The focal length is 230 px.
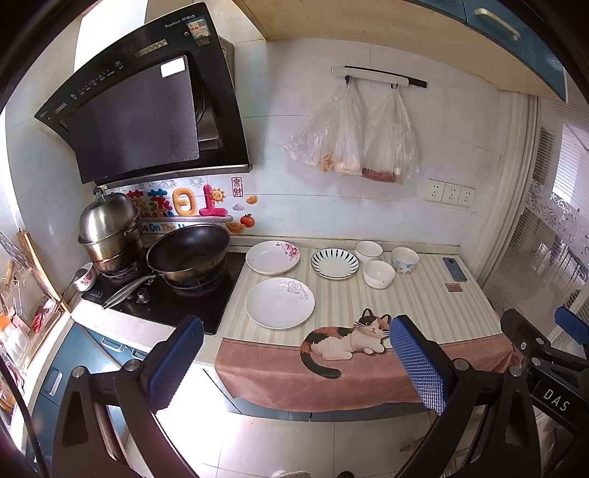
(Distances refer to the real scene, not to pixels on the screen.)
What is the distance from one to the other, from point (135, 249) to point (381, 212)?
977 mm

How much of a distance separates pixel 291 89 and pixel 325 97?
0.380 ft

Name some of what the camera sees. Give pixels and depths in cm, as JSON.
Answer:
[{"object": "blue-rimmed bowl", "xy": [369, 251], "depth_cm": 89.4}, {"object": "black wok", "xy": [189, 247], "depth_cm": 82.6}, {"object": "phone", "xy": [455, 269], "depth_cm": 82.9}, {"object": "plain white bowl", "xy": [378, 273], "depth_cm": 80.1}, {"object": "dotted bowl", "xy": [405, 260], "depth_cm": 86.0}, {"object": "gas stove", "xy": [166, 291], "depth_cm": 69.0}]

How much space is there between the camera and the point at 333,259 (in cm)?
89.3

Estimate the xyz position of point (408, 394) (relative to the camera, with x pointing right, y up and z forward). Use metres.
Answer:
(0.320, -0.427, 0.498)

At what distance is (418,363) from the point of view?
8.4 cm

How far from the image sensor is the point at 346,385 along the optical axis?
477 millimetres

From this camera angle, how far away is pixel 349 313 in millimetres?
670

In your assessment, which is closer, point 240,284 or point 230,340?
point 230,340

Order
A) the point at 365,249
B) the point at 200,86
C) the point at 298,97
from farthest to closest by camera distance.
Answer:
the point at 365,249
the point at 298,97
the point at 200,86

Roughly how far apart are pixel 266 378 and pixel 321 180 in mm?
673

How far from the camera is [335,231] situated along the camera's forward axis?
3.059ft

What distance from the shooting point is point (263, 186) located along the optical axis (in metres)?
0.836

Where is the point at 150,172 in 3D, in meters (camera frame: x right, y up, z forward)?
(-0.558, 0.282, 0.691)

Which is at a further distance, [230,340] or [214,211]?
[214,211]

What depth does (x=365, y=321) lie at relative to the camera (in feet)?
2.105

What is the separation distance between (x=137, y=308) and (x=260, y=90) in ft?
2.767

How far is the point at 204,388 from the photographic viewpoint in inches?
24.33
